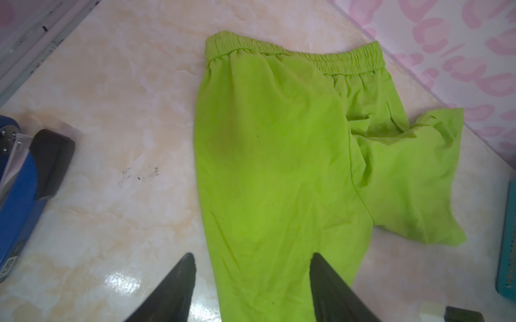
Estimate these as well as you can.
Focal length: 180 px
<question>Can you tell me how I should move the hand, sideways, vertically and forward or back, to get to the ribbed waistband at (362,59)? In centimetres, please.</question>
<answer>Relative to the jaws and in their own frame, the ribbed waistband at (362,59) is 21.8 centimeters to the right, 9.5 centimeters up and 32.7 centimeters forward.</answer>
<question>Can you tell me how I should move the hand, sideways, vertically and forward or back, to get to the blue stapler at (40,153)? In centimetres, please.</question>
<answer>Relative to the jaws and in their own frame, the blue stapler at (40,153) is 21.5 centimeters to the left, 1.1 centimeters up and 11.0 centimeters forward.</answer>
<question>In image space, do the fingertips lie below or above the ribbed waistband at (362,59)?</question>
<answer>In the picture, the fingertips are below the ribbed waistband at (362,59).</answer>
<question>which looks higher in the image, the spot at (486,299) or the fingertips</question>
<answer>In the image, the fingertips appear higher than the spot at (486,299).</answer>
